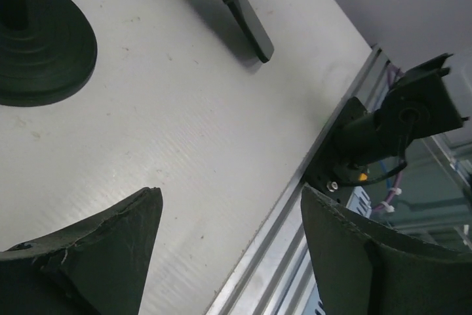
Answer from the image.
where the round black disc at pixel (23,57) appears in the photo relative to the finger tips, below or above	Above
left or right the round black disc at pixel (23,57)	Left
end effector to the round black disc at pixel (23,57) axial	105 mm
